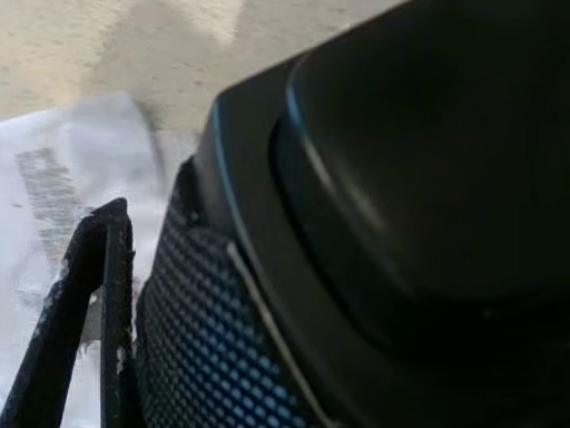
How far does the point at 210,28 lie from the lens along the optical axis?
0.361 m

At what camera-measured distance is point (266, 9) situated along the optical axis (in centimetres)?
35.1

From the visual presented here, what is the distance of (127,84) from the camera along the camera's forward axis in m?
0.386

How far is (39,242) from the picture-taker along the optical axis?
1.452 ft

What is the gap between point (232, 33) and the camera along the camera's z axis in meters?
0.360

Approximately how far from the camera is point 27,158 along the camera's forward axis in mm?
421

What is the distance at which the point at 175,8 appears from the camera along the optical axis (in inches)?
14.30

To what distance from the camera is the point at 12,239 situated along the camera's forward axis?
1.467 ft
